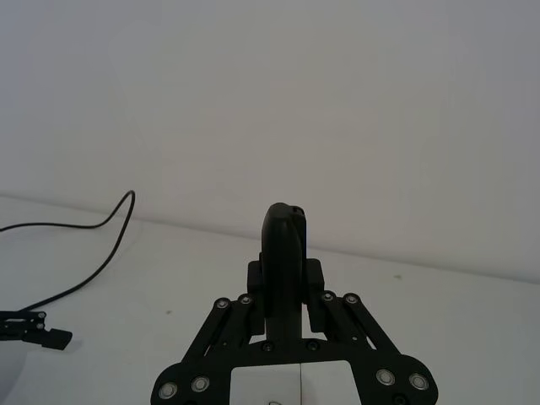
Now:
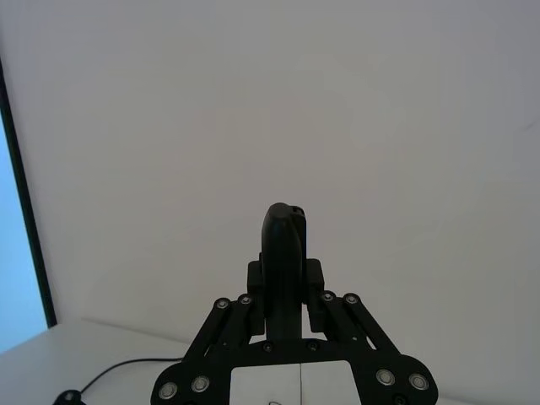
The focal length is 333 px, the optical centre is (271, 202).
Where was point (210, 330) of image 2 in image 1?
on the gripper
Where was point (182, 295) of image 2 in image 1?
[94, 157]
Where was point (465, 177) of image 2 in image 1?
[428, 11]
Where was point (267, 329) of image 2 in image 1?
on the gripper
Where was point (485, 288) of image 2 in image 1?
[423, 146]
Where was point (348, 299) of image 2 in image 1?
on the gripper
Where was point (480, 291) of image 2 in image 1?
[418, 149]
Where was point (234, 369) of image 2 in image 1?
on the gripper
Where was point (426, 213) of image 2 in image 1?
[378, 56]
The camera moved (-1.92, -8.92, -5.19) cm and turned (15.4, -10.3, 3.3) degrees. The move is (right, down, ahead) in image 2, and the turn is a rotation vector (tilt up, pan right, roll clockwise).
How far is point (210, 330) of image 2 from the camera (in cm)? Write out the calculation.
Same point in image 1: it moves with the camera, so can't triangulate
Depth by eye ~ 13.2 cm
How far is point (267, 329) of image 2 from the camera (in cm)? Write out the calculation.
Same point in image 1: it moves with the camera, so can't triangulate
Depth by eye ~ 16.0 cm
